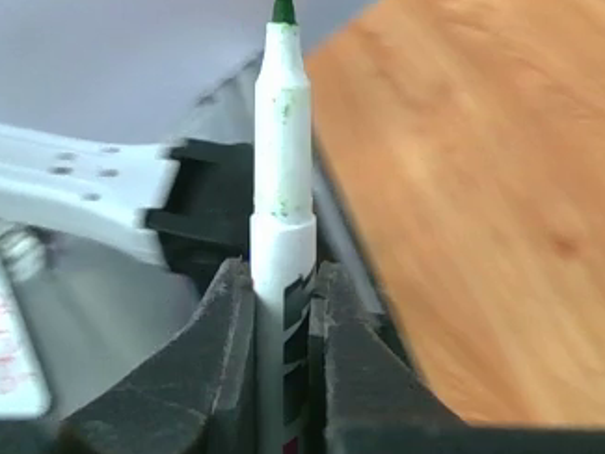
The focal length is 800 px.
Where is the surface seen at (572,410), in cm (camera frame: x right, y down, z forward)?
(14.4, 9.7, 42.7)

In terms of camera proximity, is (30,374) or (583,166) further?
(30,374)

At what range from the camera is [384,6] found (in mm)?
718

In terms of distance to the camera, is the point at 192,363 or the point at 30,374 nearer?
the point at 192,363

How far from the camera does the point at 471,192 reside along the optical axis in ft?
1.79

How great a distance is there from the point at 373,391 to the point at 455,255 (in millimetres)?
449

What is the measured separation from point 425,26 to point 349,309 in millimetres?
590

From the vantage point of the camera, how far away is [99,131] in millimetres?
819

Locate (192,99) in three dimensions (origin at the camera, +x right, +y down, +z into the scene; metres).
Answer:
(-0.111, -0.131, 0.817)

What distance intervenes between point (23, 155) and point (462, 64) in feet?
1.09

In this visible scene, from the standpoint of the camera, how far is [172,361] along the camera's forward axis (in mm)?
97

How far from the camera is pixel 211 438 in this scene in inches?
2.84

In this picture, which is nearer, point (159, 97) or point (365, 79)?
point (365, 79)

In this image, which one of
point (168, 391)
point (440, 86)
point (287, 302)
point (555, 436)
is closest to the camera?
point (555, 436)

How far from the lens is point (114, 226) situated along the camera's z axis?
47.5 centimetres

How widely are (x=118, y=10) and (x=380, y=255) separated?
14.10 inches

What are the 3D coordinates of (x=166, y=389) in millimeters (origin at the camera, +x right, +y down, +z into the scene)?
(-15, 17, 88)

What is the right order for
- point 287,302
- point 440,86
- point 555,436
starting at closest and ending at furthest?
1. point 555,436
2. point 287,302
3. point 440,86

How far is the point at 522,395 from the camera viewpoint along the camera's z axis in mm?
449

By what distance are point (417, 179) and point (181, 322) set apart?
227 mm

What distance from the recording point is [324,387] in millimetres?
91

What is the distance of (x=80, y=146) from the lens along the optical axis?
1.627ft

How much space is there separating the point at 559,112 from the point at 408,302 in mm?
165
